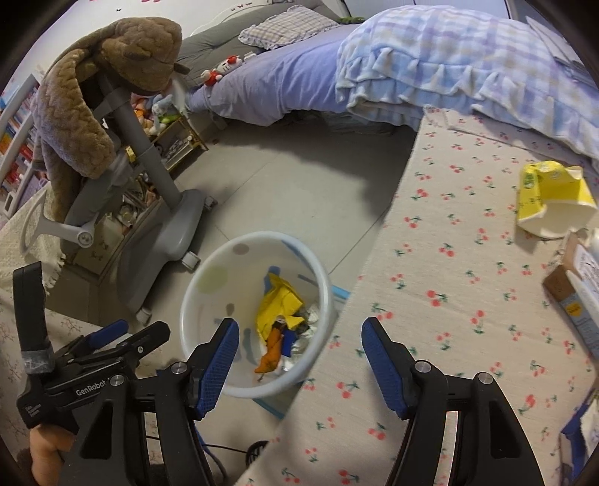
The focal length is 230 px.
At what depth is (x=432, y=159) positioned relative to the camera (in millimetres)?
221

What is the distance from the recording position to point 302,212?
2.293ft

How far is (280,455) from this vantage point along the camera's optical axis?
0.460 ft

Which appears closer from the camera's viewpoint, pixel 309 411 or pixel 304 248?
pixel 309 411

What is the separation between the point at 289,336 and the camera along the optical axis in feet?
1.053

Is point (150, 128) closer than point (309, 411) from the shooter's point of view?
No

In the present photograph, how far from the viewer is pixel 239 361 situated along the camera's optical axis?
30.5cm

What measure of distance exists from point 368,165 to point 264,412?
77.4 centimetres

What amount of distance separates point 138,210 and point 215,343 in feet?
5.248

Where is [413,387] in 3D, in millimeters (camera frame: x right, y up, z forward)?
(40, -44, 67)

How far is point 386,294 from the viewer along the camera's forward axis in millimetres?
177

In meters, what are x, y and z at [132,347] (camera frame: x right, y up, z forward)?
(-0.122, -0.061, 0.125)

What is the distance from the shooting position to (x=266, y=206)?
0.778m

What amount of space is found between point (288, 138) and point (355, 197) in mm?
555

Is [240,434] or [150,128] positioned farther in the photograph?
[150,128]

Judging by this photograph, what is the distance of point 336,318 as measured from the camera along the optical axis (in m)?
0.197

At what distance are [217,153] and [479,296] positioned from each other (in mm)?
1459

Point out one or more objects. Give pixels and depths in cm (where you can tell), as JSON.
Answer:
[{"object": "cherry-print table", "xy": [467, 299], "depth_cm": 14.7}, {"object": "small carton", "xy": [577, 292]}, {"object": "crushed yellow paper cup", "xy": [550, 202]}]
